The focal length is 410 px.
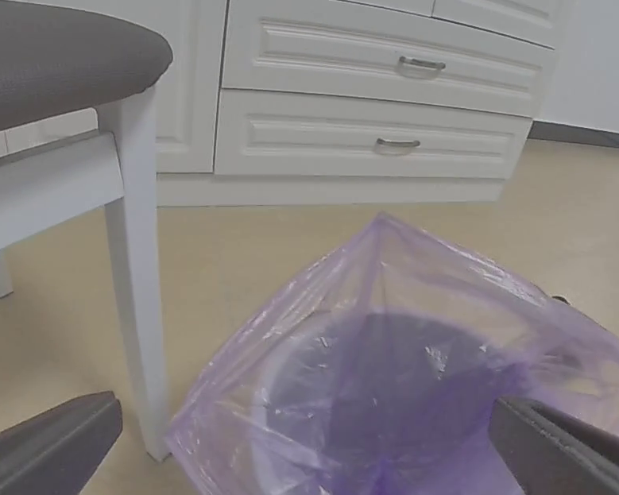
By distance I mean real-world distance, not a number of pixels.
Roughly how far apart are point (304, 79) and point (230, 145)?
0.194 metres

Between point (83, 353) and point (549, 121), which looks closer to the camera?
point (83, 353)

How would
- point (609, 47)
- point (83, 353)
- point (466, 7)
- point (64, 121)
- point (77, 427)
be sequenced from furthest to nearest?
1. point (609, 47)
2. point (466, 7)
3. point (64, 121)
4. point (83, 353)
5. point (77, 427)

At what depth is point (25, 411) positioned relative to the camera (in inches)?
16.82

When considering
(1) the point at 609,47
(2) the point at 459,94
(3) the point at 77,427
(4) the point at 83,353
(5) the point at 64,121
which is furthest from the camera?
(1) the point at 609,47

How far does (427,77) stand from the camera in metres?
0.796

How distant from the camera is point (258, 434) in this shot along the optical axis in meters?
0.235

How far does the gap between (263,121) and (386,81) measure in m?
0.262

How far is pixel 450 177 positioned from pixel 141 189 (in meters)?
0.912

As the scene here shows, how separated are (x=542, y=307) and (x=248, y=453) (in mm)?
235

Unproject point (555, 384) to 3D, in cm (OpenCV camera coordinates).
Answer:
(19.3, 11.2, 29.4)

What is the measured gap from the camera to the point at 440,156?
0.946 m

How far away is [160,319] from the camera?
0.309m

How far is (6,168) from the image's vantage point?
159 millimetres

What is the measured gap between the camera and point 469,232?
0.959m

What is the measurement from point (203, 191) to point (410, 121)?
1.549 ft

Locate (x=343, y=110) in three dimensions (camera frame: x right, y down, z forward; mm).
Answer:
(70, -274, 798)

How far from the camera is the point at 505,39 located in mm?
791

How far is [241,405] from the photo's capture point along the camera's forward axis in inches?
9.67

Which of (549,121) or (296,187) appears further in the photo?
(549,121)

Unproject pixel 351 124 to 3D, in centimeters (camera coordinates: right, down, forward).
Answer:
(8.8, -25.4, 82.4)

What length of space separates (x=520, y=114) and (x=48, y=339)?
109.4 centimetres

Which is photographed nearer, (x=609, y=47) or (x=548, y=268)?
(x=548, y=268)
